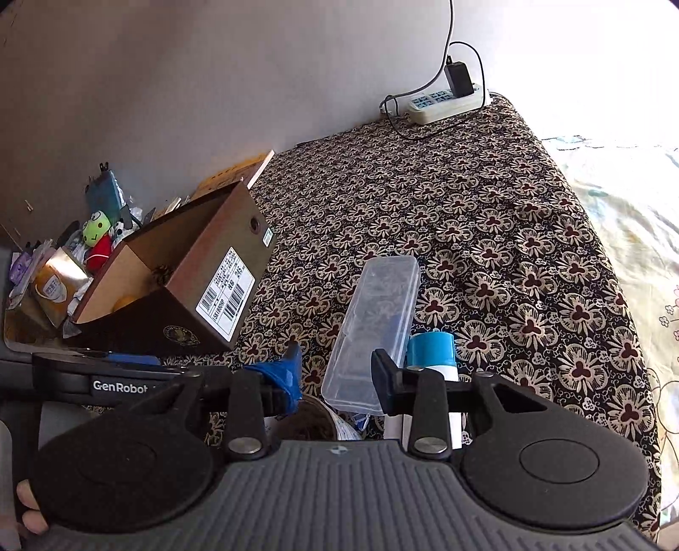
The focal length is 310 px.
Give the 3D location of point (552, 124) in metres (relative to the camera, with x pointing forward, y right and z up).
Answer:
(0.554, 0.495, 0.355)

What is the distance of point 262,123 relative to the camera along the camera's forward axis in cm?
71.4

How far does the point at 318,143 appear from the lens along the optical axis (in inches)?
27.57

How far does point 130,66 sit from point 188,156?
351 mm

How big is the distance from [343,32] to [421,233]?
50.5 centimetres

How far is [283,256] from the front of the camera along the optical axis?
428 millimetres

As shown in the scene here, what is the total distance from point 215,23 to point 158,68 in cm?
21.6

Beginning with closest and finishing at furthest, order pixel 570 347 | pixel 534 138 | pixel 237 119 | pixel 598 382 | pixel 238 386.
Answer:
pixel 238 386 → pixel 598 382 → pixel 570 347 → pixel 534 138 → pixel 237 119

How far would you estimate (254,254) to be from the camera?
1.314ft

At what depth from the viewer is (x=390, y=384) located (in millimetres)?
92

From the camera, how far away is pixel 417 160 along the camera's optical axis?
1.516 ft

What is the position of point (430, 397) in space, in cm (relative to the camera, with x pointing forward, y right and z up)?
(7.5, 2.3, -3.1)

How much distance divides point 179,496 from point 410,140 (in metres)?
0.580

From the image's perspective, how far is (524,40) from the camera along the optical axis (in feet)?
1.443

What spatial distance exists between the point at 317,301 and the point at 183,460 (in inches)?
11.47

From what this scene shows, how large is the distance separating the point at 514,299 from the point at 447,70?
0.462m

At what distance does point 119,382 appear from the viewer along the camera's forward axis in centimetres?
11.6

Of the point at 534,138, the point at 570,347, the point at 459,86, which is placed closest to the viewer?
the point at 570,347

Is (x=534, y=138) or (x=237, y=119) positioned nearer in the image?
(x=534, y=138)

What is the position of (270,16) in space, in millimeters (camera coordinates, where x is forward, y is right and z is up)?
(503, -151, 565)

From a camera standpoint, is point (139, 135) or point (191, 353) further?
point (139, 135)

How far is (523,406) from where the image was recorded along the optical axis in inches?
2.65

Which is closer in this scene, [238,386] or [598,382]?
[238,386]
